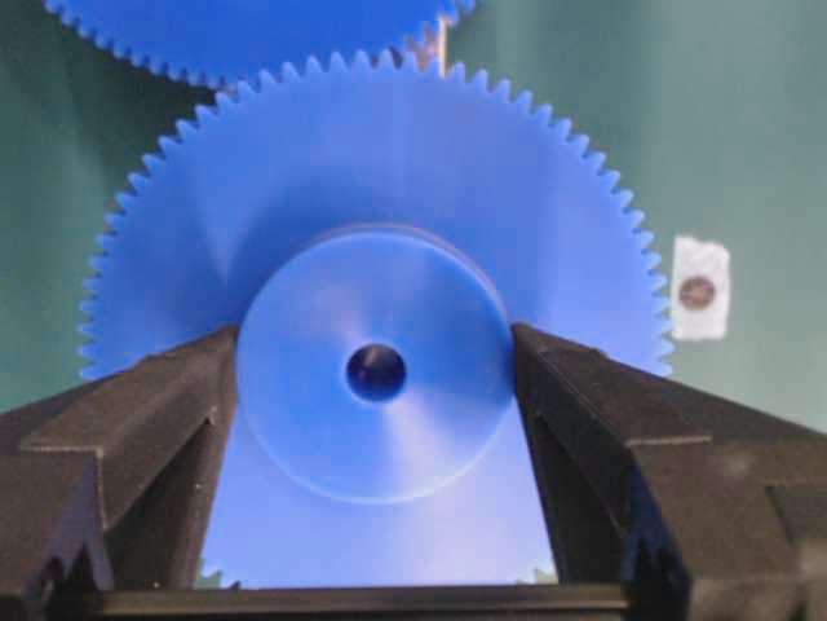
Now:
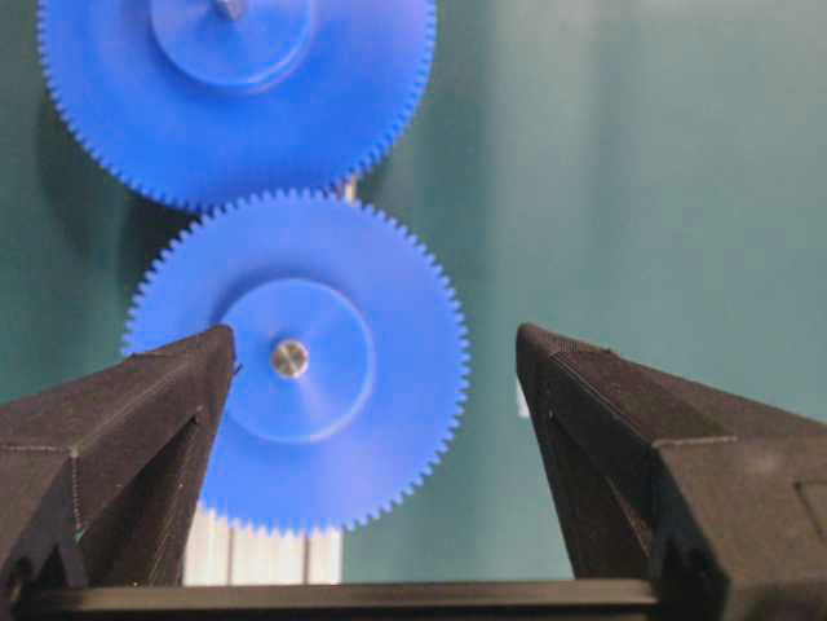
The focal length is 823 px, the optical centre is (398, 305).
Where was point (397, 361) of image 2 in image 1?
hidden
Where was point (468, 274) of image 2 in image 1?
[611, 147]
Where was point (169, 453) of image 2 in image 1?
on the gripper
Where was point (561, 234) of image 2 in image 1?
[751, 83]
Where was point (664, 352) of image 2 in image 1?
out of view
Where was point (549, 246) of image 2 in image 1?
[732, 101]
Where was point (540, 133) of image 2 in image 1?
out of view
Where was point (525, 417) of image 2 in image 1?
[680, 341]
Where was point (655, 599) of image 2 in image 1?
on the gripper
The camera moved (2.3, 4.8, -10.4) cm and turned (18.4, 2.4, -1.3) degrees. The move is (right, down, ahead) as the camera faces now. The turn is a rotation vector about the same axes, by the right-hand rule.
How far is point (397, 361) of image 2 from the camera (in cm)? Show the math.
In image 1: hidden, so can't triangulate
Depth: about 28.7 cm
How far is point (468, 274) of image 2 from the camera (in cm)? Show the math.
In image 1: (611, 147)
Lens distortion: small
Corrected for the turn = (611, 147) rotated by (-18.4, -2.4, 1.3) degrees = (573, 418)
Shift in y = 418 - 274 = 144 px
Pixels from centre = 418 - 305 = 113 px
Depth = (focal length * move down - pixels from centre * move ahead) / shift = (823 * 4.8 - 113 * (-10.4)) / 144 = (3950.4 - (-1175.2)) / 144 = 5125.6 / 144 = 35.6 cm
